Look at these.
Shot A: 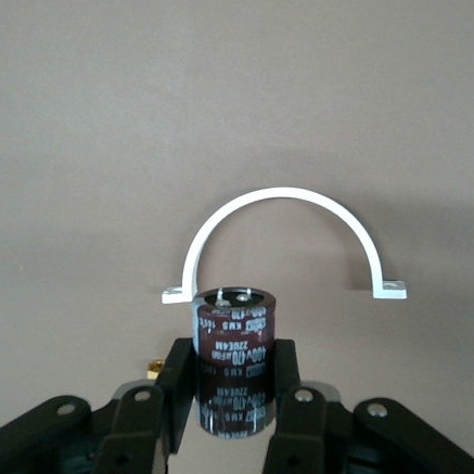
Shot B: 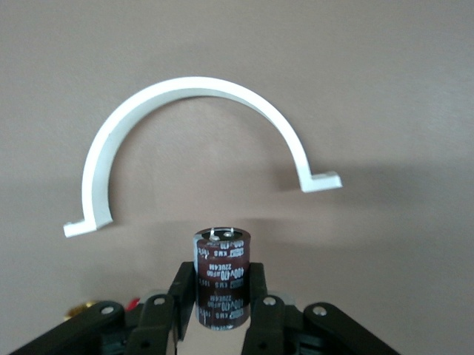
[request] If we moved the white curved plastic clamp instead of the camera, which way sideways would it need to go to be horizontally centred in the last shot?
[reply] right
